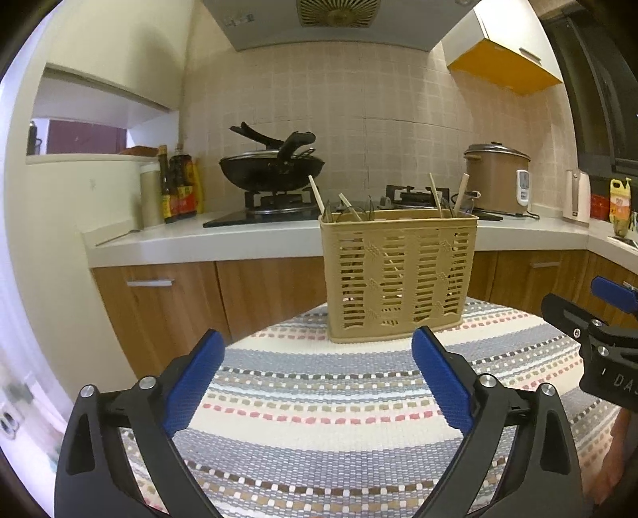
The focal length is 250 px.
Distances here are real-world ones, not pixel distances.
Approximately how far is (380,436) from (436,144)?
1.090 m

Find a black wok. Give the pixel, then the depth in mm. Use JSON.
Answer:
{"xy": [271, 167], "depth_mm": 555}

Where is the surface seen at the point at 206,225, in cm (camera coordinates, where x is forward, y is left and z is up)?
(49.2, 24.5, 8.3)

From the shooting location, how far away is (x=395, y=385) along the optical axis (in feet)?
0.694

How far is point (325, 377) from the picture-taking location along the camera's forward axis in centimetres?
23.4

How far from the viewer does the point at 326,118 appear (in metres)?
0.868

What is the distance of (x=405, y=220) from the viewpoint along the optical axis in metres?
0.233

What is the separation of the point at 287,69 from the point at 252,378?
3.592ft

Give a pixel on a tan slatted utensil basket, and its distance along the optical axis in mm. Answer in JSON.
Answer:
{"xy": [399, 274], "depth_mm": 256}

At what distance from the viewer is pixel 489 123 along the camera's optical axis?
83.6 centimetres

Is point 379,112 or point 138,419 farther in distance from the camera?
point 379,112

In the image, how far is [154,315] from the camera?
1.572 feet

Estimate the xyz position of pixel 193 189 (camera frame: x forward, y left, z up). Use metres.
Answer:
(0.809, 0.472, 0.279)

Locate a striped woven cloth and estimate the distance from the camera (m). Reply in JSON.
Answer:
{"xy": [327, 402], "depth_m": 0.202}

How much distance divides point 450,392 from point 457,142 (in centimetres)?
116.3

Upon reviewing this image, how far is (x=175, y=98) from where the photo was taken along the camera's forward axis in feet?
2.493

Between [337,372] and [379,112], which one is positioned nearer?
[337,372]

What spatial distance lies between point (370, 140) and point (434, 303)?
0.836 meters

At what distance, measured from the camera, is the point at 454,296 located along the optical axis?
27.2cm

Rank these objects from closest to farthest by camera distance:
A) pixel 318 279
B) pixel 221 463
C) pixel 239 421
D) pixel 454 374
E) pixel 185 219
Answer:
pixel 454 374, pixel 221 463, pixel 239 421, pixel 318 279, pixel 185 219

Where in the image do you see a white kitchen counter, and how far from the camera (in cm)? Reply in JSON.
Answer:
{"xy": [207, 242], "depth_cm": 41.3}
